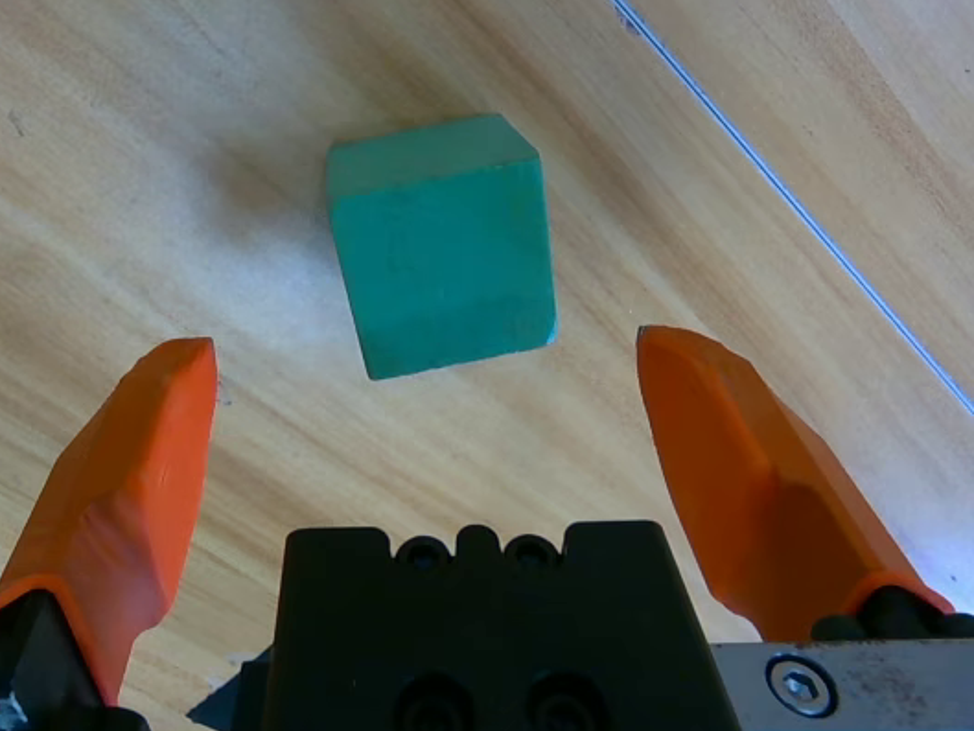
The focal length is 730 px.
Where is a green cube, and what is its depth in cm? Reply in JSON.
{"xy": [440, 245], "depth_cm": 13.8}
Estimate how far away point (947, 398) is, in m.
0.21
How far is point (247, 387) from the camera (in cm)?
19.7
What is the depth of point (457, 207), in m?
0.14
